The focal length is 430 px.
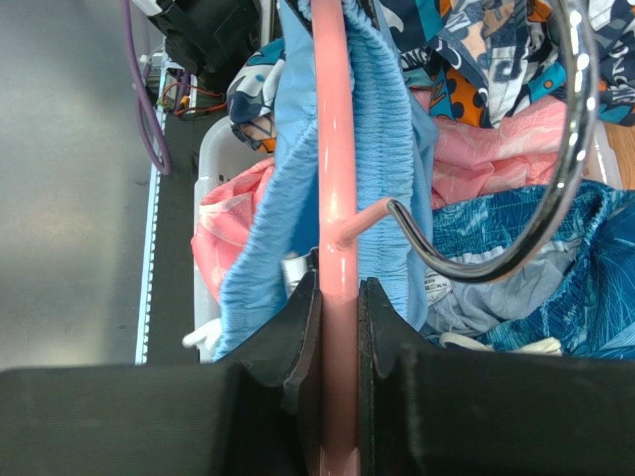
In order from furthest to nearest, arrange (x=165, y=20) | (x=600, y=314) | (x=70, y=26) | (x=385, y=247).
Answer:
(x=70, y=26) > (x=165, y=20) > (x=600, y=314) > (x=385, y=247)

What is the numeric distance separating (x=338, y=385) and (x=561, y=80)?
31.5 cm

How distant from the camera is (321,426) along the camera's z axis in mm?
112

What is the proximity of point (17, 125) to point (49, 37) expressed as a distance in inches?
4.62

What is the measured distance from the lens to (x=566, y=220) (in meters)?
0.319

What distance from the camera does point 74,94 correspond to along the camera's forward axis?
1.694 feet

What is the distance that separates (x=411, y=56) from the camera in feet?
1.273

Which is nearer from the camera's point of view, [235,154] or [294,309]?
[294,309]

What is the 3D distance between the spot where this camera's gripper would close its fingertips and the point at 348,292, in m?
0.029

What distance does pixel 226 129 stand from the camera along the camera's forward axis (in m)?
0.388

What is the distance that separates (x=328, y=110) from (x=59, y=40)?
1.806ft

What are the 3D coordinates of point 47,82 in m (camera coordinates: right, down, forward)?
(-0.323, -0.186, 0.523)

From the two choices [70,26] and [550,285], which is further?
[70,26]

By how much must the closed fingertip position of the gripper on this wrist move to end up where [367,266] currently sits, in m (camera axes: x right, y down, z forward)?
(0.013, -0.006, 0.017)

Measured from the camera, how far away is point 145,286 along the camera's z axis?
0.465m

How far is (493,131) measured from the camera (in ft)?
1.122

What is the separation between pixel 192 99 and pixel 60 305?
0.884 ft

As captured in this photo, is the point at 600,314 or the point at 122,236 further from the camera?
the point at 122,236

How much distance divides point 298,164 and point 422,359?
125 millimetres

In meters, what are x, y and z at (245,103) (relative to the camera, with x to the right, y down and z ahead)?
(-0.059, -0.111, 0.353)

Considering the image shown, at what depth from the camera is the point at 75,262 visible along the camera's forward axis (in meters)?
0.478

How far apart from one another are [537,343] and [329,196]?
0.261m

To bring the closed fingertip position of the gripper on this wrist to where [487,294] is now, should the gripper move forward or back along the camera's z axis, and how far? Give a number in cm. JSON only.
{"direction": "forward", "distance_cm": 18.0}

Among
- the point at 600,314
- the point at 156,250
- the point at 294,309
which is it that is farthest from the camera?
the point at 156,250

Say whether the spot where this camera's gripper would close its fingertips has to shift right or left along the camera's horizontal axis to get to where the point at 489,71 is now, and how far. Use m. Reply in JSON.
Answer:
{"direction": "right", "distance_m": 0.123}

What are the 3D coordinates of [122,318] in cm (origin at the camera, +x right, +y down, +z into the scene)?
(-20.6, 8.6, 46.2)

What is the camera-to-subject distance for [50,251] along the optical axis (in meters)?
0.484
